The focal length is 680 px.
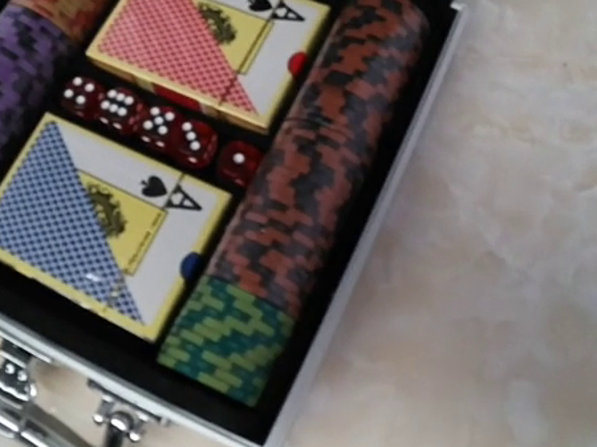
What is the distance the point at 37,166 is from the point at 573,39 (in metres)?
0.257

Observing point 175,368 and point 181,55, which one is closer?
point 175,368

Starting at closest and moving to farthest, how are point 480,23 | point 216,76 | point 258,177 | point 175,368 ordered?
1. point 175,368
2. point 258,177
3. point 216,76
4. point 480,23

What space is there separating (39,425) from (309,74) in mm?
177

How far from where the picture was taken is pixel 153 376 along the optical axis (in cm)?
23.2

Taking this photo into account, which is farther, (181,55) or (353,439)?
(181,55)

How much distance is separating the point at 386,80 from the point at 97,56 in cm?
12.6

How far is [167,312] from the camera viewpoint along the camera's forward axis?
0.816 ft

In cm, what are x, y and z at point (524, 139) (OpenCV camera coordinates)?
(10.2, -3.7, 29.7)

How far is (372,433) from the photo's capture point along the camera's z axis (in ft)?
0.849

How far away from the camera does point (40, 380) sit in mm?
264

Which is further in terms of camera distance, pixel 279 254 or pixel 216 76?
pixel 216 76

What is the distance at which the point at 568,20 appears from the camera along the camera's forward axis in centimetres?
31.7

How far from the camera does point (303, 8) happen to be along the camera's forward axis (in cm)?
28.7

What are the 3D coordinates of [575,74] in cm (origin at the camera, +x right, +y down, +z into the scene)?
(13.3, -7.0, 30.8)

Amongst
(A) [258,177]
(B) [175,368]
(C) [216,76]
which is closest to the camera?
(B) [175,368]

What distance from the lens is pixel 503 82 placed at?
306 millimetres

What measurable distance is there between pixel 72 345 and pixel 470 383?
0.154 metres

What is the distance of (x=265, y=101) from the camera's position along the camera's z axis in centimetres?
27.5

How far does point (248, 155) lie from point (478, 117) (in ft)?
0.353

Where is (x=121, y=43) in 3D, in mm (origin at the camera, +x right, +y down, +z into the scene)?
(-78, -79, 285)

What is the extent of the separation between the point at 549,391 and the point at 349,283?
9.7 cm

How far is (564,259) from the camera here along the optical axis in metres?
0.280
